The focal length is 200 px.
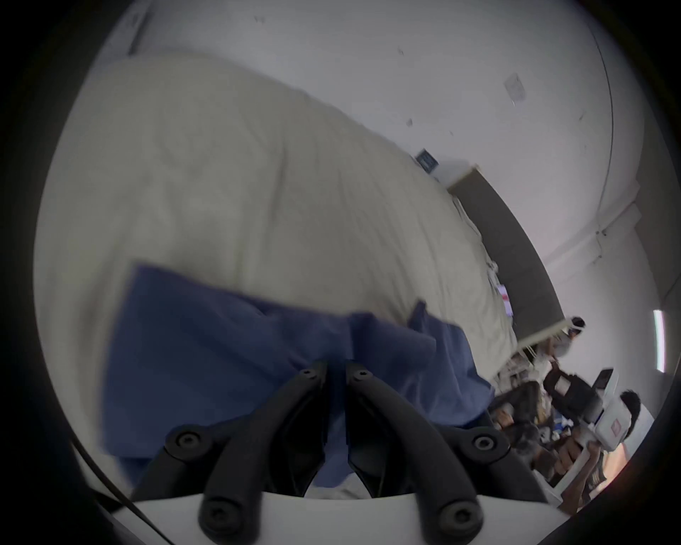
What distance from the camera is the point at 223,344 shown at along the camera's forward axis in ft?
0.382

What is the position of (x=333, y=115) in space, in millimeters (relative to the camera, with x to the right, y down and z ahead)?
(-27, -565, 580)

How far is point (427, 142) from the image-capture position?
1031 millimetres

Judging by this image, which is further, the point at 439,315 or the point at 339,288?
the point at 439,315

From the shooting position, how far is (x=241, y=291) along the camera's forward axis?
14.5cm

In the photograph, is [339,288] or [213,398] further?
[339,288]

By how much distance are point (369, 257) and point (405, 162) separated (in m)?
0.797

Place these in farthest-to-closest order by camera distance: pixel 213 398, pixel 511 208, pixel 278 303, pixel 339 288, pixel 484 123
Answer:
1. pixel 511 208
2. pixel 484 123
3. pixel 339 288
4. pixel 278 303
5. pixel 213 398

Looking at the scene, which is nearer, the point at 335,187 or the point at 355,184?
the point at 335,187

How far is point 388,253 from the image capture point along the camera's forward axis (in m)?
0.308

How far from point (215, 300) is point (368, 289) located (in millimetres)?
168

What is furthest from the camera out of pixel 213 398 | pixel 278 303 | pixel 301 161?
pixel 301 161

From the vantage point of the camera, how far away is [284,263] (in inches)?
7.23

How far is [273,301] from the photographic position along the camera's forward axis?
0.159 m

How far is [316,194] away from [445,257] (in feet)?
1.302

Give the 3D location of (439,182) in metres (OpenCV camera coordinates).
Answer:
(0.689, -0.629, 1.206)

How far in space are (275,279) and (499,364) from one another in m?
0.705

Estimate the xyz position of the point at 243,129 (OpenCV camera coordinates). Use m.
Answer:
(-0.151, -0.223, 0.235)

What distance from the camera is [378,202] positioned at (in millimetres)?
378

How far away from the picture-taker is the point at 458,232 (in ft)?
2.474

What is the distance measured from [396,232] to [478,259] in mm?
677

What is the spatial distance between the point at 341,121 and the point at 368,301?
2.214 feet

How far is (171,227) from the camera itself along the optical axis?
125 millimetres
